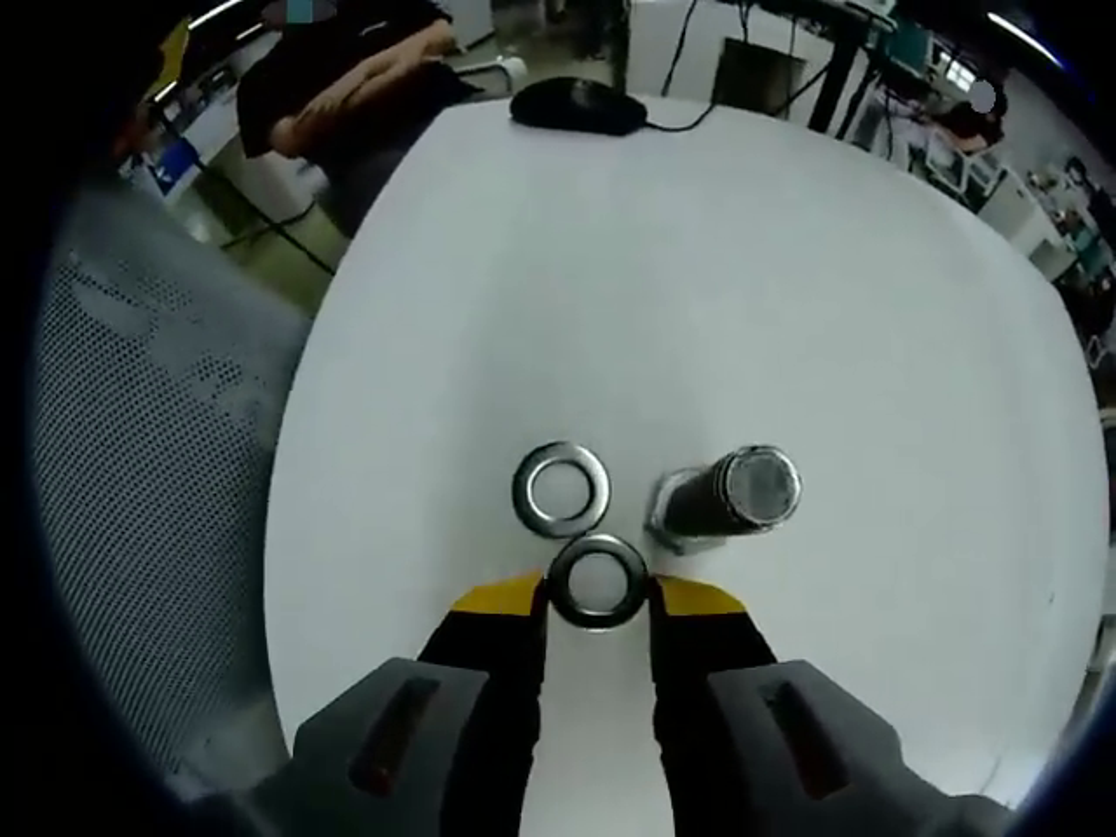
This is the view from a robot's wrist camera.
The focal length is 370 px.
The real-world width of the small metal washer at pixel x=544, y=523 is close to four centimetres.
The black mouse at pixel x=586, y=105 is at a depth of twenty centimetres.
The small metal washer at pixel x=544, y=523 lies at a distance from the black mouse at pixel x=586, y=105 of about twenty-eight centimetres.
